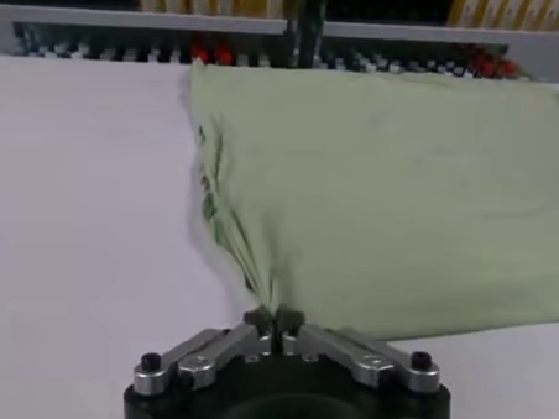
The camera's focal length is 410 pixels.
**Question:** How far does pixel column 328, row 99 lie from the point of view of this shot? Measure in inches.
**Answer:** About 20.7in from the camera.

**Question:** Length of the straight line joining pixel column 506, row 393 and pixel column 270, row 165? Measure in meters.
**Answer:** That's roughly 0.244m.

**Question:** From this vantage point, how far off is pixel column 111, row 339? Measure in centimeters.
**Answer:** I'd estimate 21.2cm.

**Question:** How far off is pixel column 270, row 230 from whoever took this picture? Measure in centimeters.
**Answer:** Maybe 30.2cm.

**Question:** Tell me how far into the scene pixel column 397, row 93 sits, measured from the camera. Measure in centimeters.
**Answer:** I'd say 56.9cm.

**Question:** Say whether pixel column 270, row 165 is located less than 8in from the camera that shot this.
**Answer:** no

